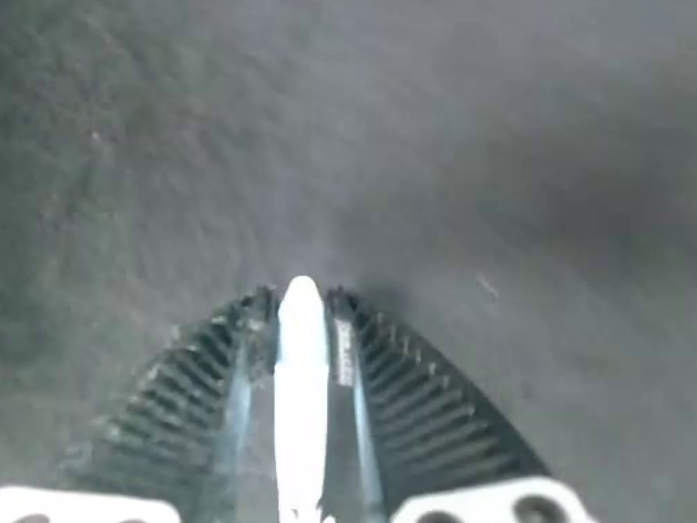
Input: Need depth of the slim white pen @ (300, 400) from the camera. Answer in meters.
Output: 0.127 m.
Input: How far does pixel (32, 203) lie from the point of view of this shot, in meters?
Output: 0.135 m.
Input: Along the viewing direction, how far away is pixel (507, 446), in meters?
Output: 0.091 m.
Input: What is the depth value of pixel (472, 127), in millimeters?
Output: 120 mm.
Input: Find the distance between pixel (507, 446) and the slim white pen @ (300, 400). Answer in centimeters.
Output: 4.8 cm.
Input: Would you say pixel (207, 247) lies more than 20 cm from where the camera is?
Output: No.
